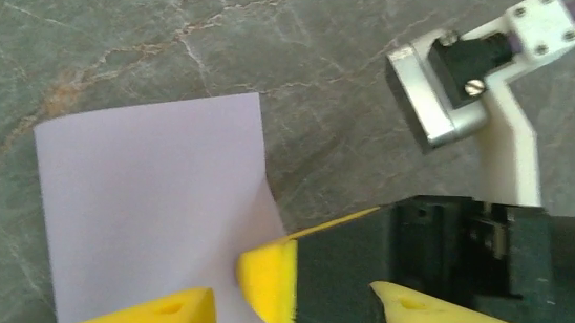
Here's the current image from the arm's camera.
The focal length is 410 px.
Determine how far the end effector tips are from the paper at pixel column 152, row 205. In m, please.
Answer: 0.091 m
